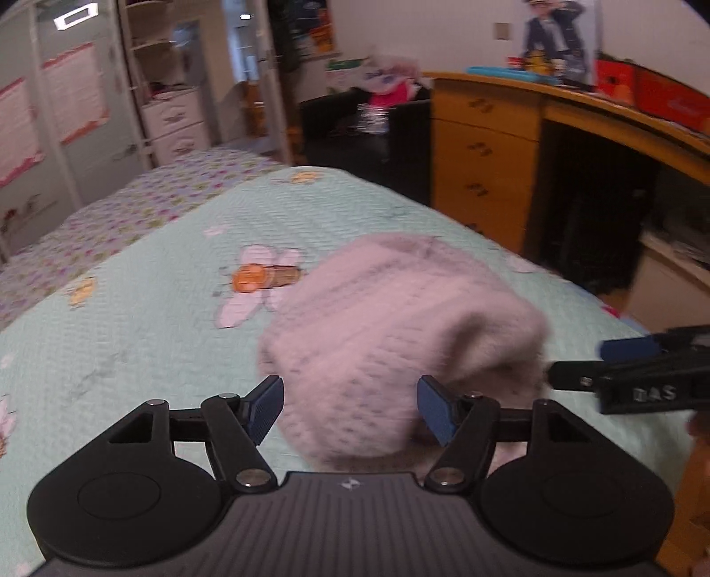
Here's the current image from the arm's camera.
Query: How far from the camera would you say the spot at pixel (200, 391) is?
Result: Looks like 30.0 centimeters.
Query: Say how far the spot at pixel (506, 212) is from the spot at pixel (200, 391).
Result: Just about 101.5 centimeters.
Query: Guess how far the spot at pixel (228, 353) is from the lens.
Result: 33.7 centimeters.
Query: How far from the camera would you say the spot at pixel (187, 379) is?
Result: Looks like 31.3 centimeters.
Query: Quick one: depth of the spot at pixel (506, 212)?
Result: The spot at pixel (506, 212) sits about 96.7 centimeters away.
